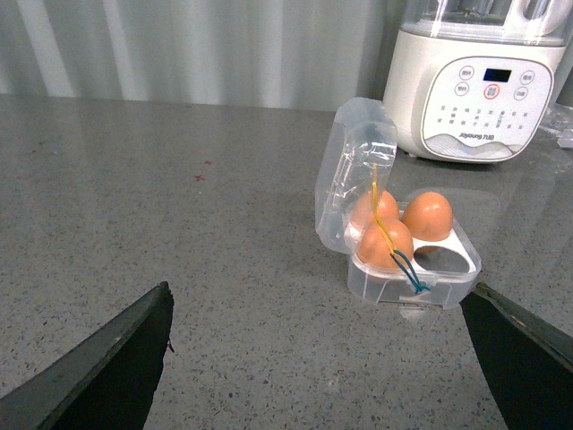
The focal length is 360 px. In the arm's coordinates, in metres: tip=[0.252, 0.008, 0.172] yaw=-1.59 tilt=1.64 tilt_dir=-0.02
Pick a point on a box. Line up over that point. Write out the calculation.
Box: at (380, 286)
Going straight down, the gripper lands: below the picture
Error right in the picture: about 0.063 m
Error up in the picture: about 0.132 m
Picture right, in the arm's axes = (cos(yaw), sin(yaw)) = (cos(-1.59), sin(-1.59)) = (-0.019, -1.000)
Picture up, in the arm's axes = (-sin(yaw), cos(yaw)) = (1.000, -0.019)
Move = error right * picture right + error up * picture up = 0.063 * (-0.019, -1.000) + 0.132 * (1.000, -0.019) = (0.131, -0.066) m
Goal = tip + move = (0.252, 0.008) + (0.131, -0.066) = (0.383, -0.058) m
Distance to move = sqrt(0.131^2 + (-0.066)^2) = 0.147 m
Lined up before the move (within 0.02 m)? 0.147 >= 0.02, so no
